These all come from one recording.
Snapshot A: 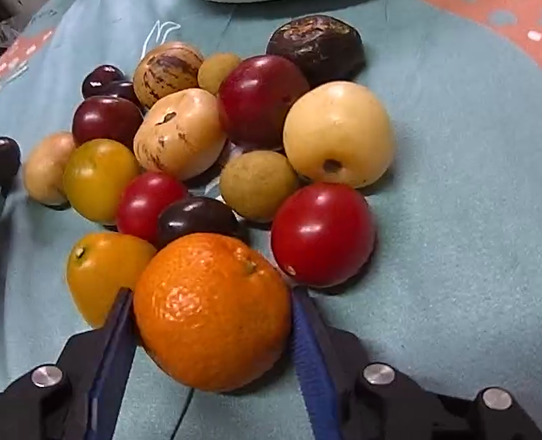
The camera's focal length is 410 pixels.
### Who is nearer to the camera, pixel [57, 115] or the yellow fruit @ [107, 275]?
The yellow fruit @ [107, 275]

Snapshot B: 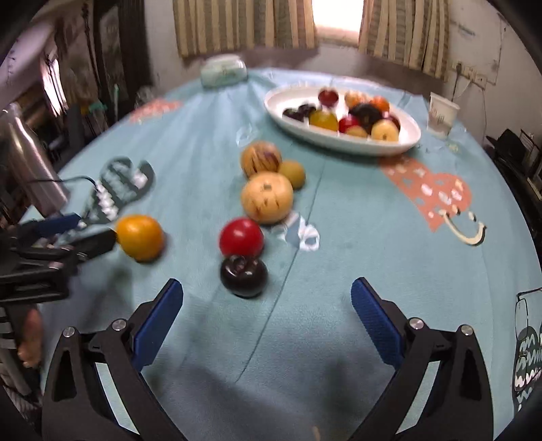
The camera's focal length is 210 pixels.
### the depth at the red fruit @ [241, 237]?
0.142 metres

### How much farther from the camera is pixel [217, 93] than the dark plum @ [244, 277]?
0.324 metres

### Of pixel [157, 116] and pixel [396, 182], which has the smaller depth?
Pixel [396, 182]

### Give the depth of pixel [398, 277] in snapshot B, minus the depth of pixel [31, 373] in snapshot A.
0.065 metres

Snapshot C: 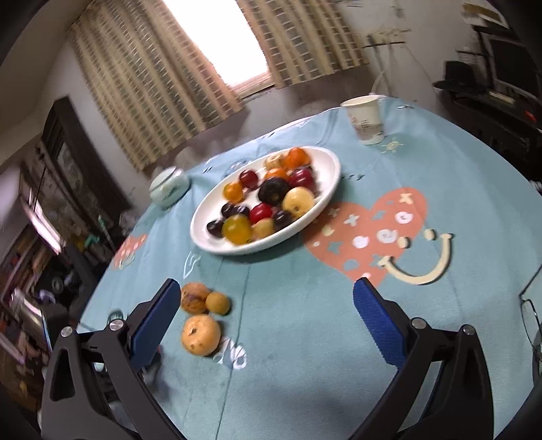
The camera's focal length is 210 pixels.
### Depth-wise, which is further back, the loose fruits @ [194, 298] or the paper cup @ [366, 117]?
The paper cup

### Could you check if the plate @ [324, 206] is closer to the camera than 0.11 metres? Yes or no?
No

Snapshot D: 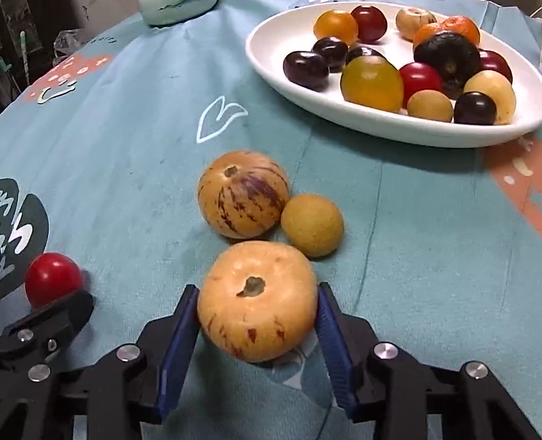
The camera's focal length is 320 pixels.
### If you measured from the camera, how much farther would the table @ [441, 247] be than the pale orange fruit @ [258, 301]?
0.032 metres

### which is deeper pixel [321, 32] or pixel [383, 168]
Pixel [321, 32]

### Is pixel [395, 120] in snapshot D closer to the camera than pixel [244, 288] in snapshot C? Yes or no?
Yes

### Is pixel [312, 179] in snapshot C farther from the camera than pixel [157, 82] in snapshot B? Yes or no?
No

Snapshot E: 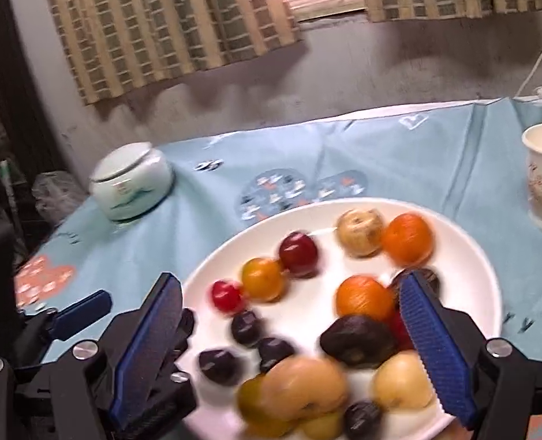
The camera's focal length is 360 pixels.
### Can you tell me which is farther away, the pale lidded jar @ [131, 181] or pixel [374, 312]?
The pale lidded jar @ [131, 181]

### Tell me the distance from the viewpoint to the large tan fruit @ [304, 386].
0.168 metres

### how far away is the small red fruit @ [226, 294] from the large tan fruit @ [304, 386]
0.139 metres

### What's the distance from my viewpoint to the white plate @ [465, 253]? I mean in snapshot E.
0.249 metres

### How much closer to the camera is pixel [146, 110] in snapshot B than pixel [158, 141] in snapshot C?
0.681 metres

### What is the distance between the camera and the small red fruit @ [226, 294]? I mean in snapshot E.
0.295 metres

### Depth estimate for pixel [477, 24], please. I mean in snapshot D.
0.320 metres

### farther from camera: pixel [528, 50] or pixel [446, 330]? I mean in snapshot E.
Pixel [528, 50]

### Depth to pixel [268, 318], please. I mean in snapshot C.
0.187 metres

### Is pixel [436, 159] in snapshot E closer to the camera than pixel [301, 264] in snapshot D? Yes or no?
No

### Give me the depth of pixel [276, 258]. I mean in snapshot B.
0.156 metres

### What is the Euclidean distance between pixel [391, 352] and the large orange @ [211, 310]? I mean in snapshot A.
0.054 metres

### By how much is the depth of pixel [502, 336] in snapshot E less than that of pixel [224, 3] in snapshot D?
0.233 metres

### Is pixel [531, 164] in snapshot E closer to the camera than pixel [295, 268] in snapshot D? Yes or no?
No

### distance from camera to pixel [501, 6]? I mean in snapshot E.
0.588 metres

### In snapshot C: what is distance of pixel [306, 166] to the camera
0.318 metres

